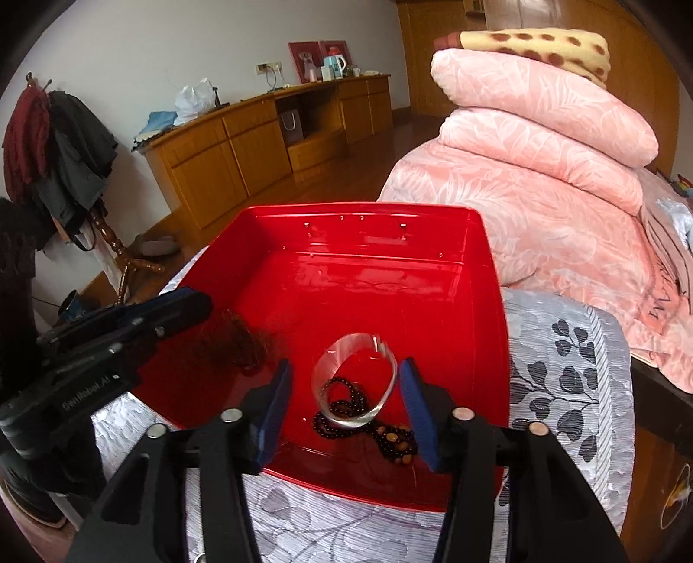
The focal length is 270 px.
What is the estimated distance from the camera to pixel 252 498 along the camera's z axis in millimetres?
136

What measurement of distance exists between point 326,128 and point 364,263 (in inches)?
78.92

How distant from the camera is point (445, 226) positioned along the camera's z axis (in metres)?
0.229

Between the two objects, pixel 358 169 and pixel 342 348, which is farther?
pixel 358 169

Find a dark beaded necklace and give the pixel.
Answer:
(367, 427)

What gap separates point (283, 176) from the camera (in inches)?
63.70

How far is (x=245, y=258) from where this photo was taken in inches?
10.93

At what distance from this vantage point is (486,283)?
0.566 ft

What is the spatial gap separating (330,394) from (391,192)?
54.1 centimetres

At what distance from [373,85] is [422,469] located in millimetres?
2602

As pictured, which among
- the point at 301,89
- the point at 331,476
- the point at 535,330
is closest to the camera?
the point at 331,476

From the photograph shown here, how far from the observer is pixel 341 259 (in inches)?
11.17

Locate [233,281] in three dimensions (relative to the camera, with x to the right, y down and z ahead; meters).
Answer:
(-0.118, -0.015, 0.263)

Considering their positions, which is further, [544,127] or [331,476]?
[544,127]

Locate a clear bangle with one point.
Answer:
(354,381)

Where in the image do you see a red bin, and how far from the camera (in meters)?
[484, 303], 0.174 meters

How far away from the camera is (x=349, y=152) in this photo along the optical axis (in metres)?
1.917

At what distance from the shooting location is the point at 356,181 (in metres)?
1.522

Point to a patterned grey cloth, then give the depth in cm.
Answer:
[562,355], 16.7 cm

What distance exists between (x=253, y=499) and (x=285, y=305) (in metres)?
0.175

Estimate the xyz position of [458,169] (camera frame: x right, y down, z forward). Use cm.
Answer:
(26.3, -29.5, 54.0)
